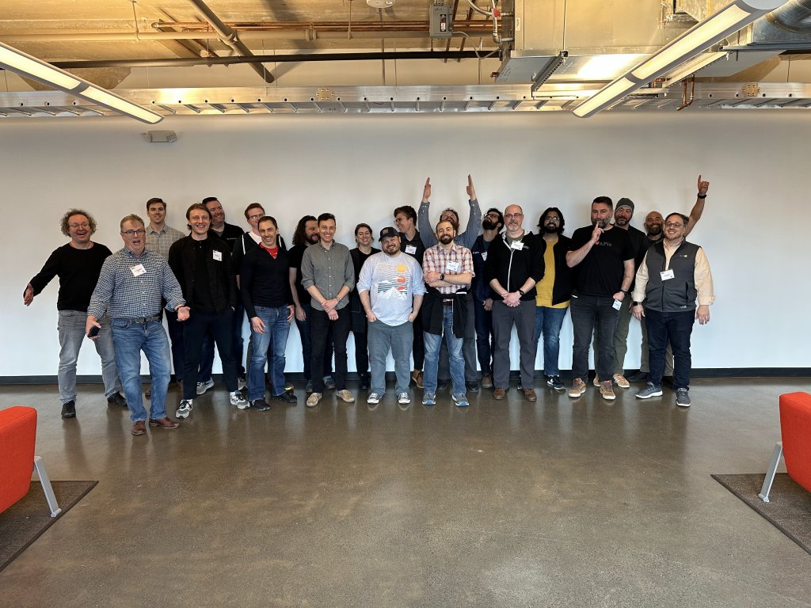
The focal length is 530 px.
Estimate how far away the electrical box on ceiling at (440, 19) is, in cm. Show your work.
Endpoints: (440, 3), (440, 38)
Actual span ≈ 26.9 cm
Span in pixels = 38 - 3 = 35 px
Distance from the camera = focal length * actual span / span in pixels = 530 * 26.9 / 35 = 407.3 cm
